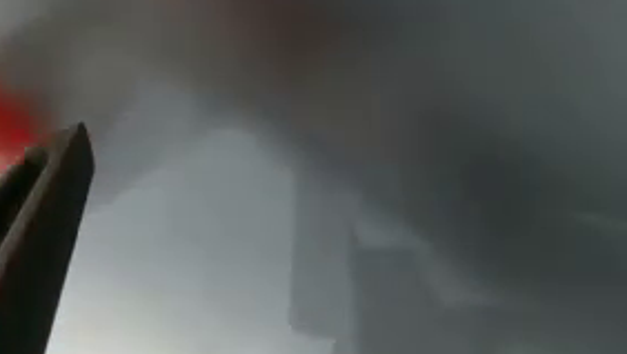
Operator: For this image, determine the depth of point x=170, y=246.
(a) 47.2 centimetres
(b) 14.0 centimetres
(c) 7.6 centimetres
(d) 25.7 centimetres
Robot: d
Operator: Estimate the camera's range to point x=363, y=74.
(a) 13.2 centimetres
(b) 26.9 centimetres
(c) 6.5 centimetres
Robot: b
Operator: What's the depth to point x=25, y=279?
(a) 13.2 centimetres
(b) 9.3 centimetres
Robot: b
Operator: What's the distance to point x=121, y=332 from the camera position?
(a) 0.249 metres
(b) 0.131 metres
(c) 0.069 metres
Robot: a
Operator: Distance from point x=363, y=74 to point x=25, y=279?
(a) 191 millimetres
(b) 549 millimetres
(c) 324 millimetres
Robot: a
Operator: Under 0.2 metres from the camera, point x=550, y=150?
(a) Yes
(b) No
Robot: b
